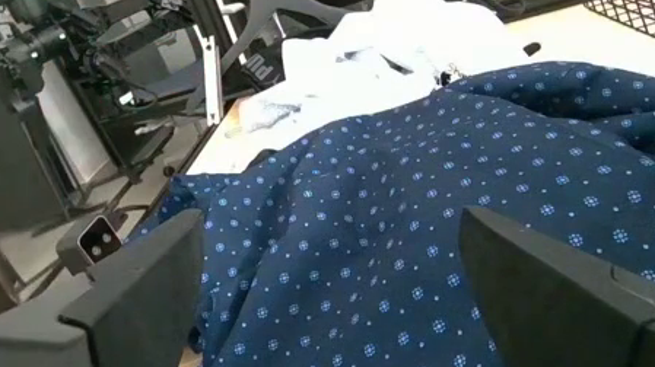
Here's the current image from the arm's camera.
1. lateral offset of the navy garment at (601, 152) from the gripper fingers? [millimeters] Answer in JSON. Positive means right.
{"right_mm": 129}
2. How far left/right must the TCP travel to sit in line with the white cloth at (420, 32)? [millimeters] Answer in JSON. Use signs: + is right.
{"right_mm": 101}
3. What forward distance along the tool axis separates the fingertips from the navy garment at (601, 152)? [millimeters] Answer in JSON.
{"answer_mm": 103}
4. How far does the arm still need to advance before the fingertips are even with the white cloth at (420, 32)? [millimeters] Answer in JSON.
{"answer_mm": 337}
